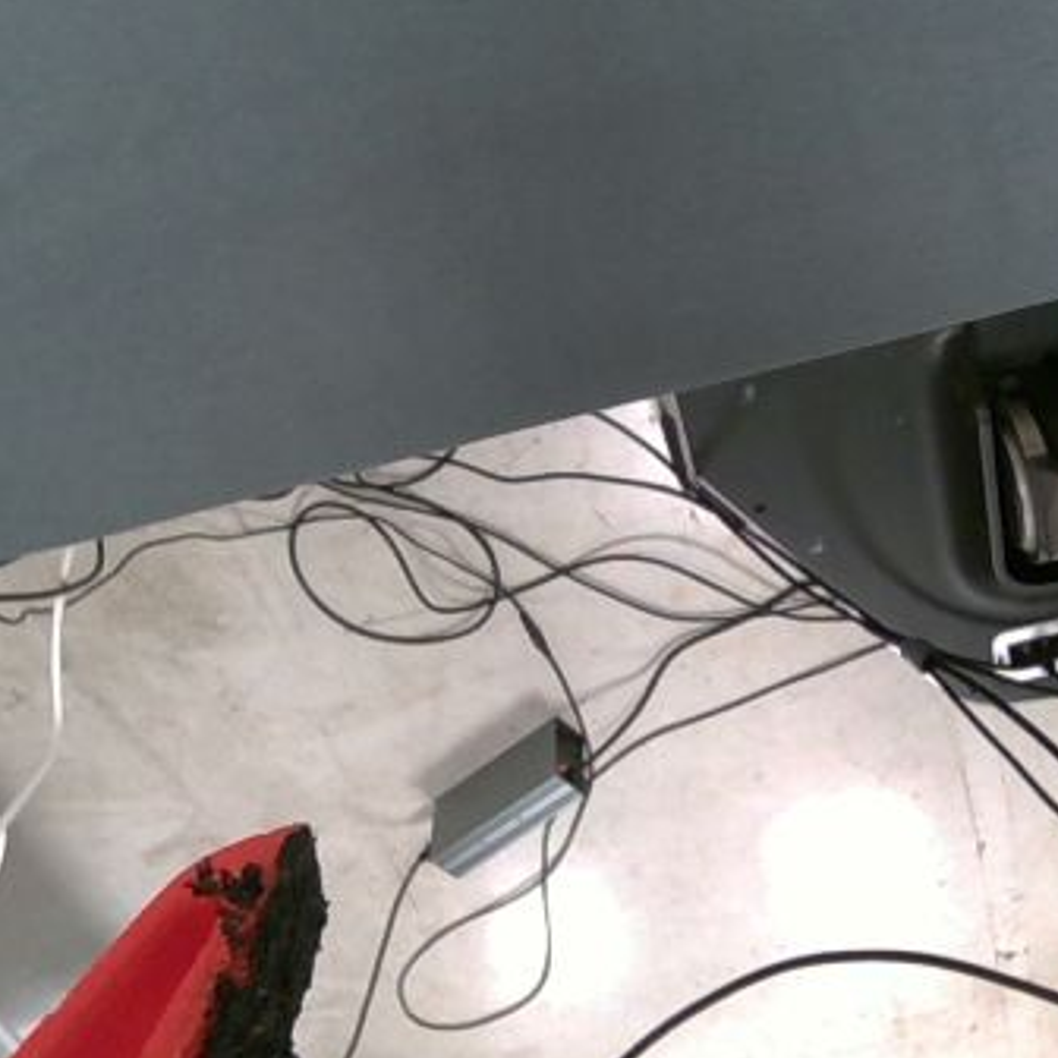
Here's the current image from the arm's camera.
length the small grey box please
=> 0.8 feet
